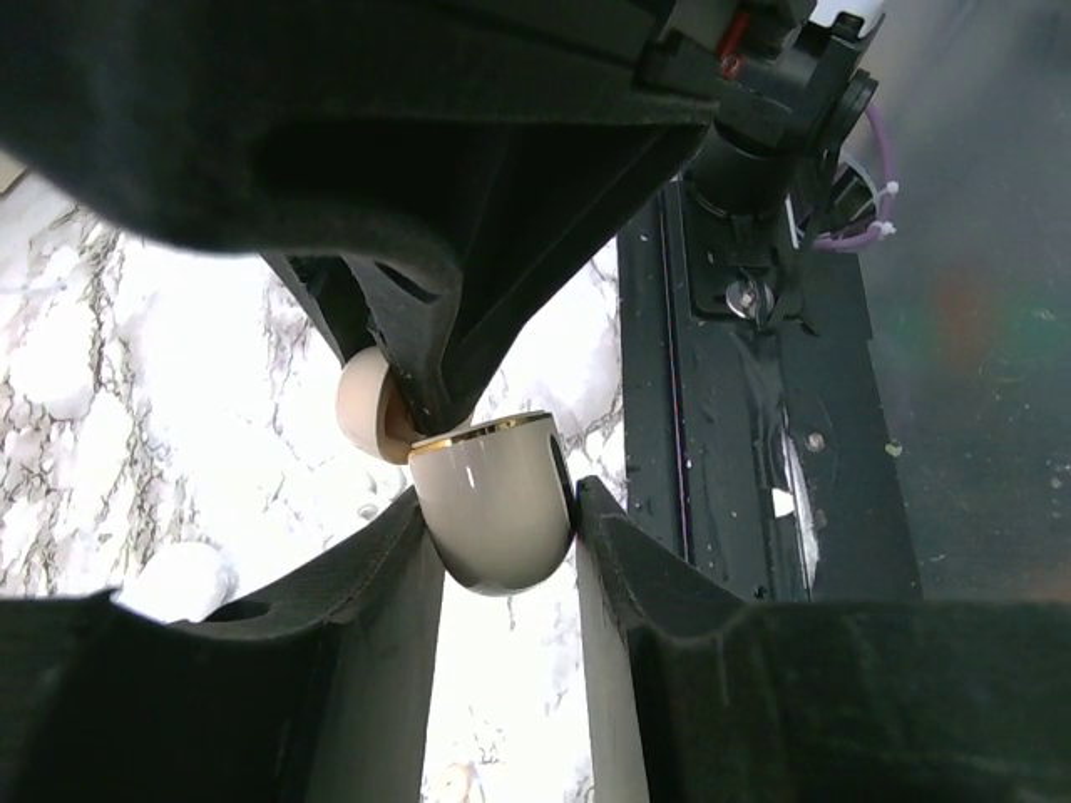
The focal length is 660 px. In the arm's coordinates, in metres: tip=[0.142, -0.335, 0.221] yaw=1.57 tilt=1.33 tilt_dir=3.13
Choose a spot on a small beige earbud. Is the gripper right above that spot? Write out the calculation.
Small beige earbud: pixel (492, 485)
Where the gripper would land: (512, 491)
Offset right in the image ≈ -0.003 m
Offset up in the image ≈ -0.012 m
Image right, in the arm's axes = (cos(yaw), sin(yaw)) = (cos(1.57), sin(1.57)) = (0.001, 1.000)
Image up, in the arm's axes = (-sin(yaw), cos(yaw)) = (-1.000, 0.001)
Move = offset right × image right + offset up × image up = -0.003 × (0.001, 1.000) + (-0.012) × (-1.000, 0.001) = (0.012, -0.003) m
New position = tip + move = (0.142, -0.335) + (0.012, -0.003) = (0.154, -0.338) m
Distance to move = √(0.012² + (-0.003)²) = 0.012 m
Lined up (within 0.02 m)? 0.012 < 0.02, so yes
